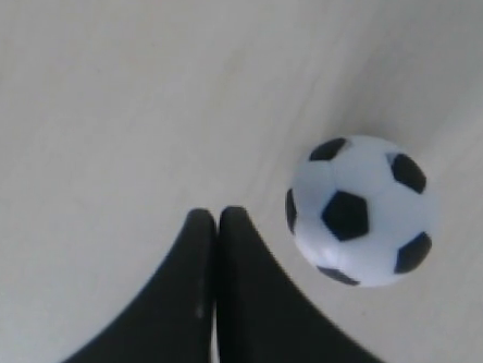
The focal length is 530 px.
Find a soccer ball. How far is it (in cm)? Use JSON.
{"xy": [359, 197], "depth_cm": 11.5}
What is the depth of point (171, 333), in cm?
7.1
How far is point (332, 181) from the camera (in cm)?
11.8
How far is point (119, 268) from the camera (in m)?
0.159
